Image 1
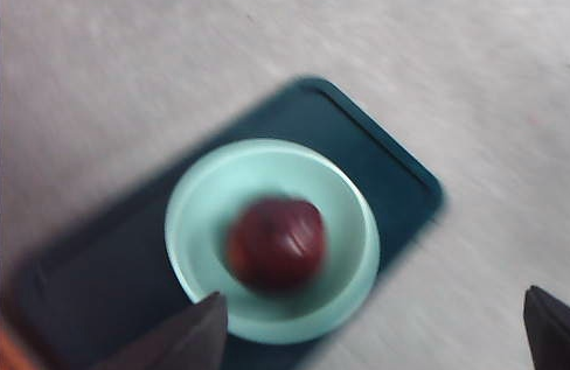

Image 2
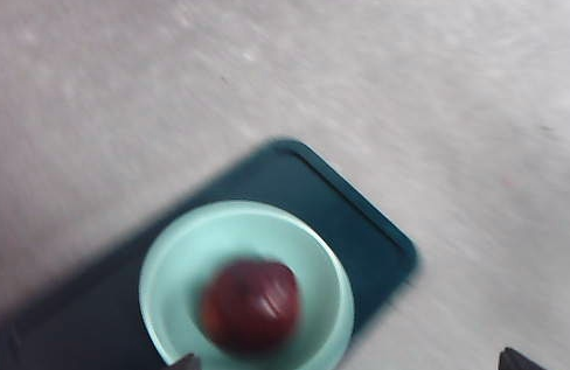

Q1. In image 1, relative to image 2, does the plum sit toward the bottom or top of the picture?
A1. top

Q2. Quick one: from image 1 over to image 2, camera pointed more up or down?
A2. up

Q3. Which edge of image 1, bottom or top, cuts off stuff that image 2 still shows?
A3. top

